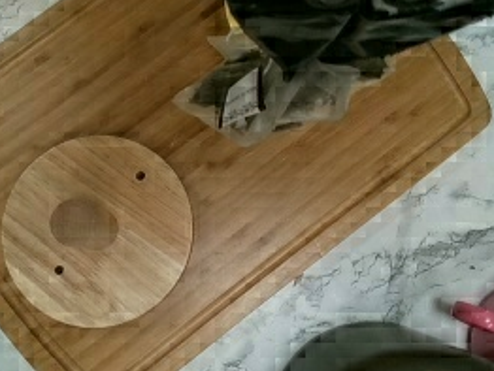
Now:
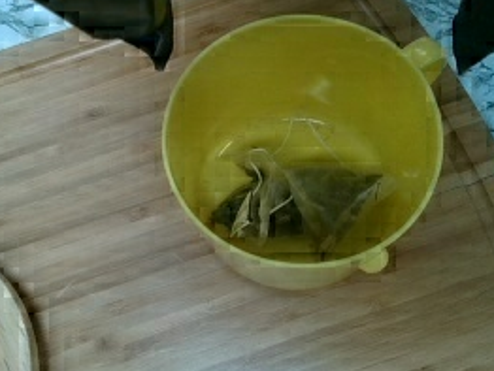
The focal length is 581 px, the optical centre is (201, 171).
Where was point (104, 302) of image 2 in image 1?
[201, 141]
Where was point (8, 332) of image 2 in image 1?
[160, 171]
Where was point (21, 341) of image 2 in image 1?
[171, 173]
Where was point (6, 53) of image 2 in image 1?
[60, 5]
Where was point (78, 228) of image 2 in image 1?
[165, 104]
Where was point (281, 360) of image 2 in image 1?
[315, 137]
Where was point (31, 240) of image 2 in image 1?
[138, 120]
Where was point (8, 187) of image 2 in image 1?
[107, 93]
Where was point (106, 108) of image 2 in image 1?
[149, 22]
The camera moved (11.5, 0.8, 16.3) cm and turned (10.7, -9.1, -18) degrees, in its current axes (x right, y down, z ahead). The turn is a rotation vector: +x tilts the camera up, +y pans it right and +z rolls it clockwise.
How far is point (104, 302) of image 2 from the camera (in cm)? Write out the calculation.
Same point in image 1: (201, 141)
Lens distortion: small
Corrected for the turn = (201, 141) rotated by (-10.7, 9.1, 18) degrees = (285, 265)
Disparity in x = 285 - 104 = 181 px
Pixels from centre = 285 - 201 = 84 px
Depth = (focal length * move right - pixels from centre * move ahead) / disparity = (581 * 11.5 - 84 * 16.3) / 181 = (6681.5 - 1369.2) / 181 = 5312.3 / 181 = 29.3 cm
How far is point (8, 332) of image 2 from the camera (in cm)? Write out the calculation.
Same point in image 1: (160, 171)
Lens distortion: small
Corrected for the turn = (160, 171) rotated by (-10.7, 9.1, 18) degrees = (236, 281)
Disparity in x = 236 - 8 = 228 px
Pixels from centre = 236 - 201 = 35 px
Depth = (focal length * move right - pixels from centre * move ahead) / disparity = (581 * 11.5 - 35 * 16.3) / 228 = (6681.5 - 570.5) / 228 = 6111 / 228 = 26.8 cm
